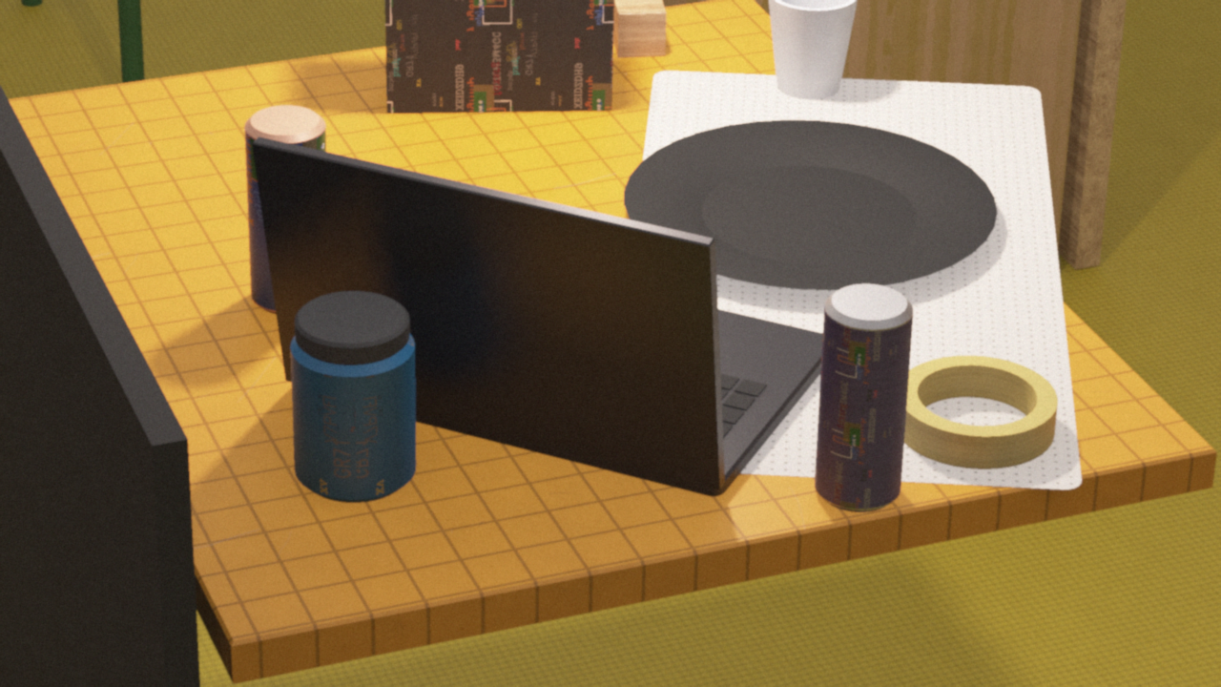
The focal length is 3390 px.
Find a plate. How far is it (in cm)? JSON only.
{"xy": [816, 202], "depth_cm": 241.9}
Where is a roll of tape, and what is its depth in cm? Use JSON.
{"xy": [980, 439], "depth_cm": 210.4}
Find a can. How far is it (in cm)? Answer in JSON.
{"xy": [863, 397], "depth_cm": 202.3}
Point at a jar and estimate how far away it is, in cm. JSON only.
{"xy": [353, 397], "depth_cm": 202.4}
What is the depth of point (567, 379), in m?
2.070
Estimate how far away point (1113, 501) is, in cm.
212.9
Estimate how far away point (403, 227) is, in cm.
205.1
